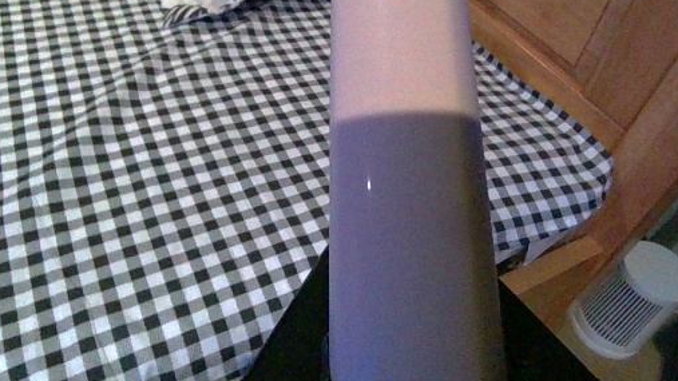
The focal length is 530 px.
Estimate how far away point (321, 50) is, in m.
0.618
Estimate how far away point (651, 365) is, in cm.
85.1
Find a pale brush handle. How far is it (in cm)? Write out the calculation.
Pixel: (397, 80)
Endpoints: (330, 137), (481, 128)
Apparent size = √((481 − 330)² + (137 − 128)²) = 151 px
Actual size ≈ 2.3 cm
Distance from the camera = focal length × actual size ÷ apparent size = 530 × 2.3 ÷ 151 = 8.1 cm
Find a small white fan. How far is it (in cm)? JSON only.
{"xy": [631, 300], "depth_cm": 79.0}
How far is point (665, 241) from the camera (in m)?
0.875
